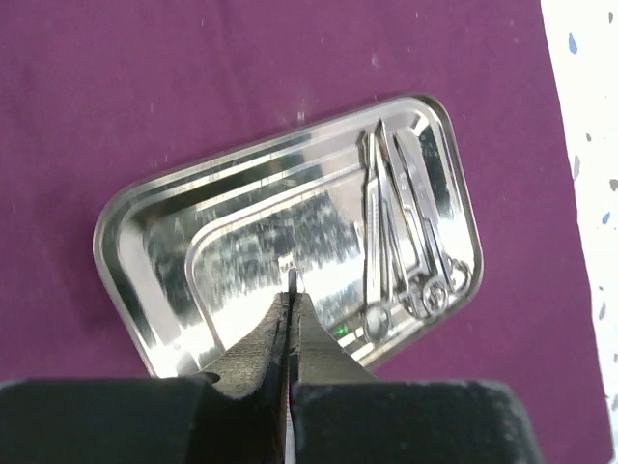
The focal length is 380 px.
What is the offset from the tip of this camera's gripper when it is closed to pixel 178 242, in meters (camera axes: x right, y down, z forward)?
(-0.066, -0.021, 0.055)

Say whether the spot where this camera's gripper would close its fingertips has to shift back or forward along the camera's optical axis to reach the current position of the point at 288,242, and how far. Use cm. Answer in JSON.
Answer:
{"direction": "forward", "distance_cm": 8.4}

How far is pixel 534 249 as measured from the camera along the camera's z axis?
1.129ft

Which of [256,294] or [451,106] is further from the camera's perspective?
[451,106]

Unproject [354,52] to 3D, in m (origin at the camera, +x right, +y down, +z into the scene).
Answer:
(0.026, -0.120, 0.245)

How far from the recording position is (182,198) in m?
0.202

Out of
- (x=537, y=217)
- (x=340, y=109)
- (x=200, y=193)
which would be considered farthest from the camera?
(x=537, y=217)

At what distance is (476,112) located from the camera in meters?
0.299

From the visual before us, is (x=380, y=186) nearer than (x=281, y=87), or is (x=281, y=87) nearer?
(x=281, y=87)

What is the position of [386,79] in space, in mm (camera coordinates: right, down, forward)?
(49, -107, 258)

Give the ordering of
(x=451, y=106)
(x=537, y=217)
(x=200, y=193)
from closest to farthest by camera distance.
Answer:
1. (x=200, y=193)
2. (x=451, y=106)
3. (x=537, y=217)

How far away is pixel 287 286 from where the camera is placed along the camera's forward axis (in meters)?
0.234

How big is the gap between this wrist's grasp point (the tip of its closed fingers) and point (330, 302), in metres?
0.103

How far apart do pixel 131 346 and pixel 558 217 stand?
1.229ft

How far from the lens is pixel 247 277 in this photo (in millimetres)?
222

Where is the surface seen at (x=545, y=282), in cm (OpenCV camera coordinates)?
(21.8, 4.5, 35.4)

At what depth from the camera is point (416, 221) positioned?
276 mm

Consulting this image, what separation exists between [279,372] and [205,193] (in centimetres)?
15.0

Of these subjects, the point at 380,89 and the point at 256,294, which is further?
the point at 380,89

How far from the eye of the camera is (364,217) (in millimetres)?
257

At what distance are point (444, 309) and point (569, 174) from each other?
199mm

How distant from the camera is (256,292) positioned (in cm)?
22.5

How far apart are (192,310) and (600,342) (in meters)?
0.440

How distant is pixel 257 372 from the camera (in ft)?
0.246

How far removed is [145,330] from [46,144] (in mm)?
102

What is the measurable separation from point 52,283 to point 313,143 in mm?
159

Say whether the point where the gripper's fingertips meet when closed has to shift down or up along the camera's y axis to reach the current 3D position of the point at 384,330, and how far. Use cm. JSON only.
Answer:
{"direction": "down", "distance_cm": 4.3}
